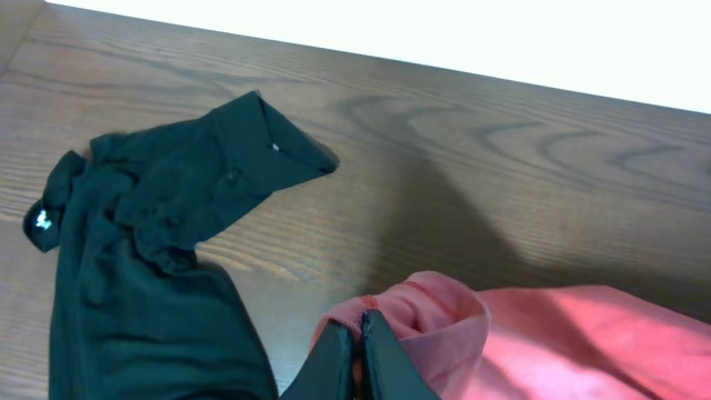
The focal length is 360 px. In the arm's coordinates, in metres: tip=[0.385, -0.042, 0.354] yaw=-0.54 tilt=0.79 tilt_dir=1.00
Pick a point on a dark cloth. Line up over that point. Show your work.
Dark cloth: pixel (153, 340)
Where the gripper would land: (345, 325)
Error right in the image ≈ -0.226 m
Error up in the image ≈ -0.020 m
Image right, in the arm's axes = (cos(yaw), sin(yaw)) = (cos(-0.54), sin(-0.54)) = (0.858, -0.514)
Image up, in the arm's axes = (-sin(yaw), cos(yaw)) = (0.514, 0.858)
Move = error right × image right + error up × image up = -0.226 × (0.858, -0.514) + (-0.020) × (0.514, 0.858) = (-0.204, 0.099) m
Goal = tip + move = (0.385, -0.042) + (-0.204, 0.099) = (0.181, 0.057) m
Distance to move = √((-0.204)² + 0.099²) = 0.227 m
Lined up already (within 0.02 m)? 0.227 ≥ 0.02, so no
